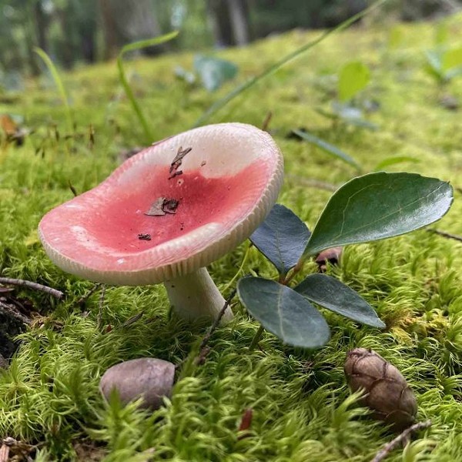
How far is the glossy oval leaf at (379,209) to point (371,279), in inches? 1.6 in.
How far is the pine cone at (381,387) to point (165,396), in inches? 1.7 in.
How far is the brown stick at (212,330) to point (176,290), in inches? 0.6 in.
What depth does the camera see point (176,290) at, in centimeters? 17.3 cm.
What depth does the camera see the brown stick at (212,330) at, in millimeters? 162 mm.
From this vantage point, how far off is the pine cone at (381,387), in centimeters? 15.0 cm.
